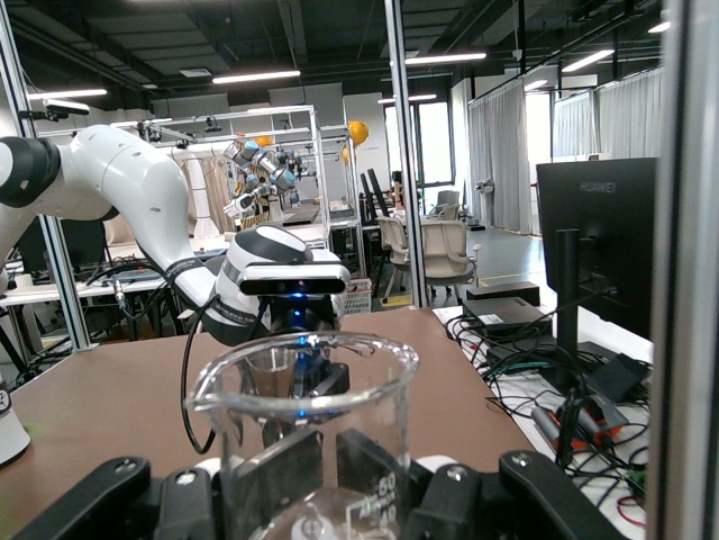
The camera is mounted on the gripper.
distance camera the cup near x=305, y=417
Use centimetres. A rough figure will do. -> The cup near x=305, y=417 appears at a camera distance of 10 centimetres.
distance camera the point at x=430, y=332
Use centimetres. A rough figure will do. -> The point at x=430, y=332 appears at a camera distance of 126 centimetres.
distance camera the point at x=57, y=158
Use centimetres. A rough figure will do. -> The point at x=57, y=158 appears at a camera distance of 60 centimetres.
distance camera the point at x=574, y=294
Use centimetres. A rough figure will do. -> The point at x=574, y=294 appears at a camera distance of 85 centimetres.
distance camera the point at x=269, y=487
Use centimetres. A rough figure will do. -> The point at x=269, y=487 appears at a camera distance of 10 centimetres.
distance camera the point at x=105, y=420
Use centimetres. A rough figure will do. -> The point at x=105, y=420 appears at a camera distance of 95 centimetres.
